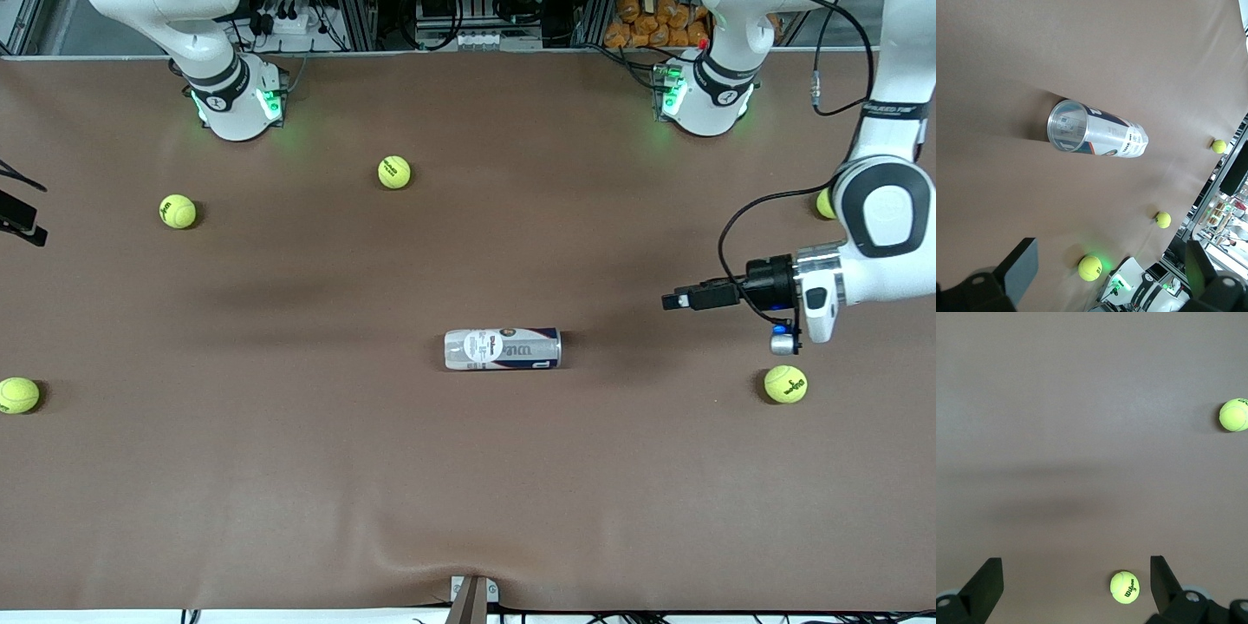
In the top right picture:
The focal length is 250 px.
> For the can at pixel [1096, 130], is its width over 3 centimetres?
Yes
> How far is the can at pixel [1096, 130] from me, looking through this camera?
Approximately 365 millimetres
